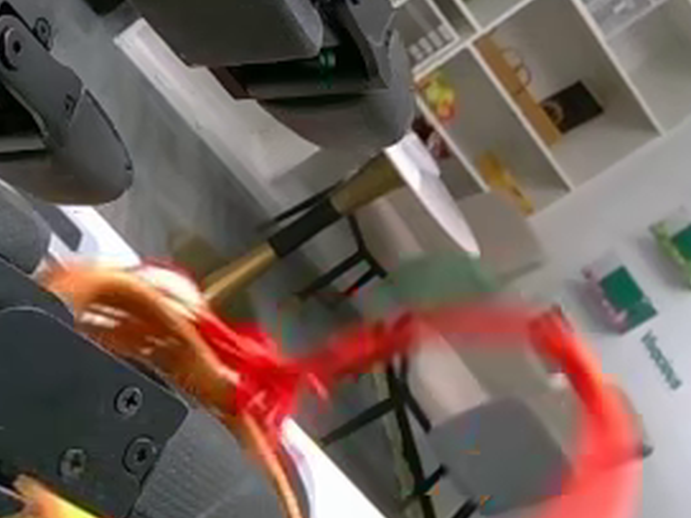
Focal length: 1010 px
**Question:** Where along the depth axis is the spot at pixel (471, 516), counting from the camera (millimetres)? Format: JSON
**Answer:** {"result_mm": 3253}

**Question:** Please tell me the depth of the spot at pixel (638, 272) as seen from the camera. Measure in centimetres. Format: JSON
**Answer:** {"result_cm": 349.8}

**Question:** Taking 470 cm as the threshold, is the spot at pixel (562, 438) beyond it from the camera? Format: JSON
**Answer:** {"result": false}

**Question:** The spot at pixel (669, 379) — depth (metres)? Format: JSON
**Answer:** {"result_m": 3.174}

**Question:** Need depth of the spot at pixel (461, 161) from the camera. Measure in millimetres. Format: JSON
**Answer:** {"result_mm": 3794}

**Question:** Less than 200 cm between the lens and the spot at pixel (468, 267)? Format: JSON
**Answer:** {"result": false}

